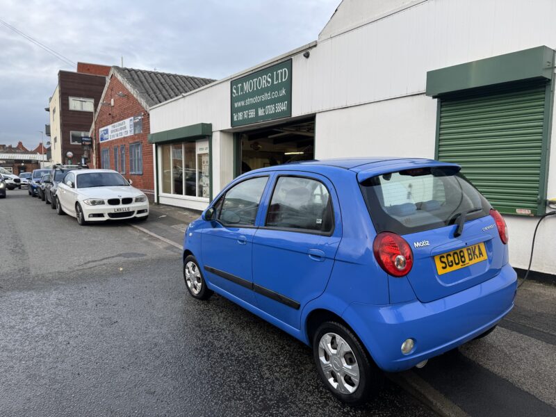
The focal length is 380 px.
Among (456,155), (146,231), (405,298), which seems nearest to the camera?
(405,298)

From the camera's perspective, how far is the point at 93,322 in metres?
4.05

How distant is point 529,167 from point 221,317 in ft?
15.0

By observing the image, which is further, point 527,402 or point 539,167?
point 539,167

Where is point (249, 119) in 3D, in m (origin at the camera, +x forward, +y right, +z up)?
(10.49, -0.80, 2.48)

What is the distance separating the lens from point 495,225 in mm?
2980

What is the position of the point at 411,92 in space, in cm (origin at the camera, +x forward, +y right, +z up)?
(648, 229, 199)

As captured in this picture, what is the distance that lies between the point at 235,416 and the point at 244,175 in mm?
2229

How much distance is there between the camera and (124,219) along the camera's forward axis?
1138 centimetres

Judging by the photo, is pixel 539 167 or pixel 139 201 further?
pixel 139 201

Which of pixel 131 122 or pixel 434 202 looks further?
pixel 131 122

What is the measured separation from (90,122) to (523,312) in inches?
1957

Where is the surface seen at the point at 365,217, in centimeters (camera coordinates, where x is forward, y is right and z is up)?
(247, 57, -6)

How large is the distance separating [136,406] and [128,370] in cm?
53

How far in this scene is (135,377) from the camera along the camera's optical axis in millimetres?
3004

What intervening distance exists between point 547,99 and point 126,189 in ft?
34.4

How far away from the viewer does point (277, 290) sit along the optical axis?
10.2ft

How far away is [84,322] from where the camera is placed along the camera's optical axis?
159 inches

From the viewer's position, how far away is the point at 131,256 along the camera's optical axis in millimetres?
7176

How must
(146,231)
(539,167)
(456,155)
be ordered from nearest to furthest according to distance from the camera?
(539,167) → (456,155) → (146,231)

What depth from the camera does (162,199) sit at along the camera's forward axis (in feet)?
52.2

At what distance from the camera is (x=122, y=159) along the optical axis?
1978 cm

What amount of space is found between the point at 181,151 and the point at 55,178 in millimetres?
6160
